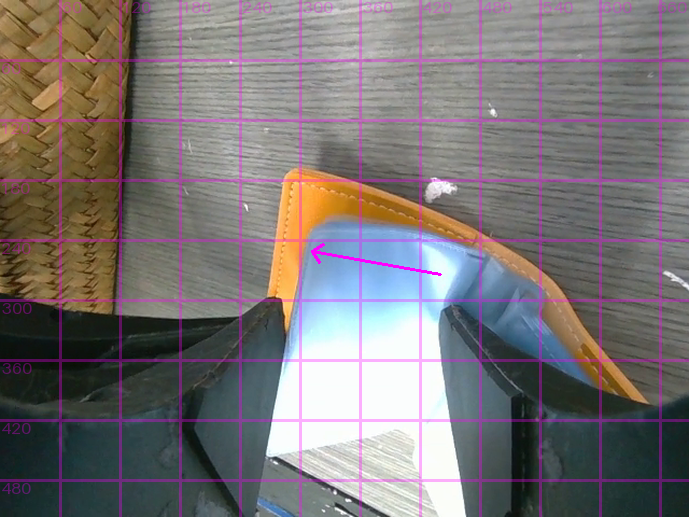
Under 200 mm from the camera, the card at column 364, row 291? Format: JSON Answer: {"answer": true}
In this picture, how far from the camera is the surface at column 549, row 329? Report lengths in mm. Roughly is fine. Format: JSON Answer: {"answer_mm": 118}
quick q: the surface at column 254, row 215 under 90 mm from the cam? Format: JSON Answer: {"answer": false}
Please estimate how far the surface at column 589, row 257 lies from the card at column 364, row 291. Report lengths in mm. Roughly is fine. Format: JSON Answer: {"answer_mm": 60}
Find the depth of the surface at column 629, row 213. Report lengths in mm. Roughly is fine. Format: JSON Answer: {"answer_mm": 104}
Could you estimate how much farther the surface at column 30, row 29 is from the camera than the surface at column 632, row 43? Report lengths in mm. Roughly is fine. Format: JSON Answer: {"answer_mm": 42}
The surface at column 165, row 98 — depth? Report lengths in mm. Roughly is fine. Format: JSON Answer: {"answer_mm": 177}
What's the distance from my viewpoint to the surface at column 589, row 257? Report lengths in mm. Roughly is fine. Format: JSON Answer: {"answer_mm": 115}
